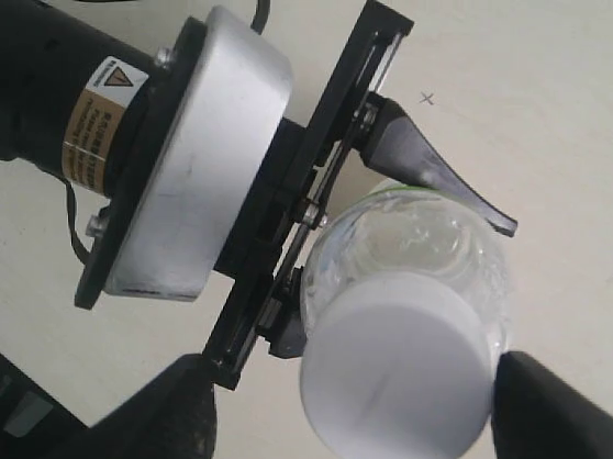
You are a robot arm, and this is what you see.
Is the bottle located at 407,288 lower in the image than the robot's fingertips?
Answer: no
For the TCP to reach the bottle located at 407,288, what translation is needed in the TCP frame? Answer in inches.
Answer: right 0.4 inches, up 1.0 inches, forward 0.1 inches
